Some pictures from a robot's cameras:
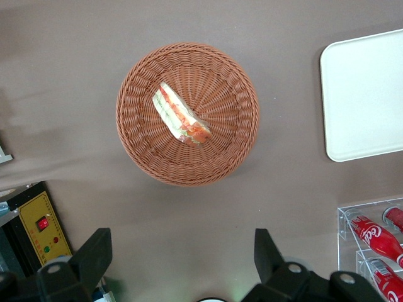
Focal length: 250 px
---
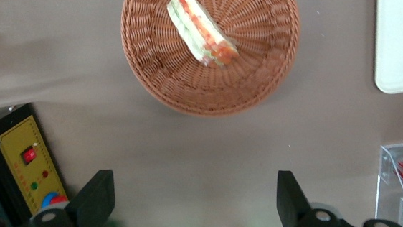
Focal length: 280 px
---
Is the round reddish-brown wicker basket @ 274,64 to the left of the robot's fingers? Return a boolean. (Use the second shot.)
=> false
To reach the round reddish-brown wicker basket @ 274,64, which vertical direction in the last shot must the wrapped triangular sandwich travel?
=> down
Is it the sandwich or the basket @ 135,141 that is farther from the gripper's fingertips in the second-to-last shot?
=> basket
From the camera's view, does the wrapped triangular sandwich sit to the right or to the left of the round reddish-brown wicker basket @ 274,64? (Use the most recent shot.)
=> left
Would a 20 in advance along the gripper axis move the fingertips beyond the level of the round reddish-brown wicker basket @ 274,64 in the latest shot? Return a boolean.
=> true
